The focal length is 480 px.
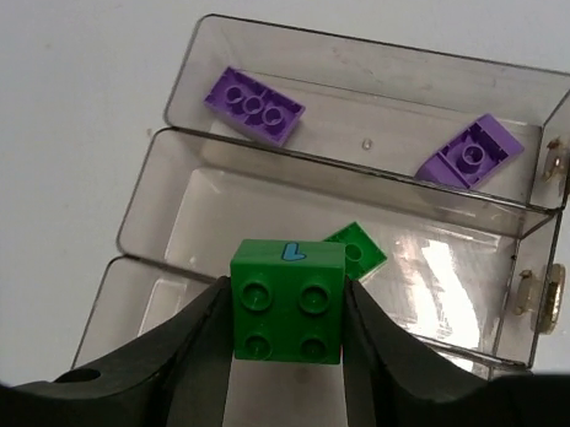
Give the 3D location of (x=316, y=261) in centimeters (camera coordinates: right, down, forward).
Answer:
(0.9, 1.3, 13.1)

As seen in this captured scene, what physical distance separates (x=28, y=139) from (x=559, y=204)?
0.366 meters

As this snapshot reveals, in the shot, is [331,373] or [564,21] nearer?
[331,373]

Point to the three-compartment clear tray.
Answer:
[383,59]

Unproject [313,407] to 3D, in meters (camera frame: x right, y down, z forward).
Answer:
(0.018, 0.119, 0.289)

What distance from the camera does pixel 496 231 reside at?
29.4 cm

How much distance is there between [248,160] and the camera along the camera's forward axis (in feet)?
1.020

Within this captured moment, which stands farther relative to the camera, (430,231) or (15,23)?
(15,23)

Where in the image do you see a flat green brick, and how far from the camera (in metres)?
(355,248), 0.290 metres

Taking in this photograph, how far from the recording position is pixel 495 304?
28.4 cm

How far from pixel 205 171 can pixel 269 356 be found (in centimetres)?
22.5

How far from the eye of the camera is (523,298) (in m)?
0.246

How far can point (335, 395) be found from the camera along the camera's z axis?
0.288 metres

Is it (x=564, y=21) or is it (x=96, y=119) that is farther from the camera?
(x=96, y=119)

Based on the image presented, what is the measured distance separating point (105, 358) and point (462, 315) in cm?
24.7

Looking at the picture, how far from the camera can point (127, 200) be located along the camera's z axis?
1.145 ft

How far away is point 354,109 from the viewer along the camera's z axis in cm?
33.5

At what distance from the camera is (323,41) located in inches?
11.49

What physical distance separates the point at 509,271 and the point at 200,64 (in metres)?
0.233
